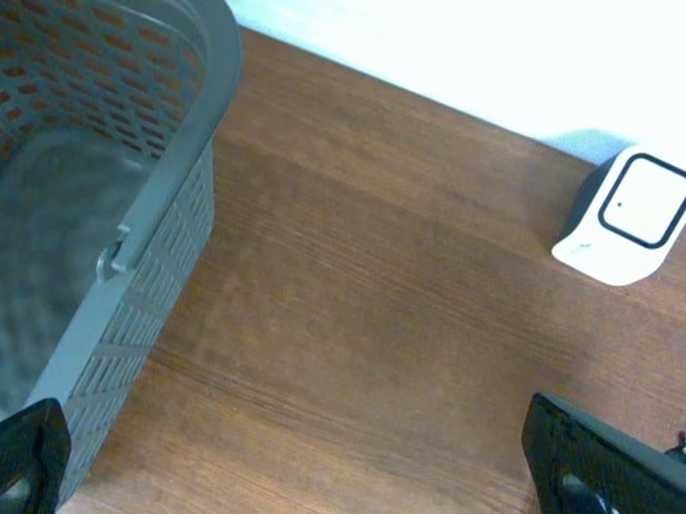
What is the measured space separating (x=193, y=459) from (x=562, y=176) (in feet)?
1.749

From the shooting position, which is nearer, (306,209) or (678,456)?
(678,456)

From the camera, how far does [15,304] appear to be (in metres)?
0.444

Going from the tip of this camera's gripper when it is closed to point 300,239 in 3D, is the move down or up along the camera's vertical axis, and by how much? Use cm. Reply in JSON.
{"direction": "up", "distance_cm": 5.4}

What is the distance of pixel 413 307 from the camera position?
1.720ft

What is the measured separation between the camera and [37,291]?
45.1 cm

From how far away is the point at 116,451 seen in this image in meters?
0.445

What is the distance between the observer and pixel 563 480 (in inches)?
3.27

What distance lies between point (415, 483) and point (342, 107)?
43.5 cm

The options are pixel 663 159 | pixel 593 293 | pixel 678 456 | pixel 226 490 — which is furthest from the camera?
pixel 593 293

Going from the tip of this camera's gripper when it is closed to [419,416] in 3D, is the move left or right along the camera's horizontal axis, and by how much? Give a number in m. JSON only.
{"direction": "right", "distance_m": 0.089}

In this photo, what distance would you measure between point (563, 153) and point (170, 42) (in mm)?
491

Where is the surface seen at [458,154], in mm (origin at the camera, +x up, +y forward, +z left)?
(125, 581, -139)

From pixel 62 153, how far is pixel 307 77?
30.5cm

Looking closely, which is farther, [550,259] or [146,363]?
[550,259]

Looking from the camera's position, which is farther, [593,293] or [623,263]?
[593,293]

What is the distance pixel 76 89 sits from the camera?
41.0 cm

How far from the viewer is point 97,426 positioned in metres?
0.365

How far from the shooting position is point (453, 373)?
1.675 feet

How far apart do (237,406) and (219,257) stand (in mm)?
161

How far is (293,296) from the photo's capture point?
51.0cm

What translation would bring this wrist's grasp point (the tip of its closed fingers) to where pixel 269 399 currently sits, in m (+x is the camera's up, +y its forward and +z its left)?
(-0.114, 0.383, 0.068)

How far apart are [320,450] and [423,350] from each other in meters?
0.151

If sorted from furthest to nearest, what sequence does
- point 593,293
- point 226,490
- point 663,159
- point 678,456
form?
point 593,293, point 663,159, point 226,490, point 678,456

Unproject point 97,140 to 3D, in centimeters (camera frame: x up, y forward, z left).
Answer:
(13.0, 49.2, 27.3)

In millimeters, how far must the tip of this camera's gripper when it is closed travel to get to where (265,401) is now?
406

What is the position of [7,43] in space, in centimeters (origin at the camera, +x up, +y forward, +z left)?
(18.4, 37.2, 28.8)
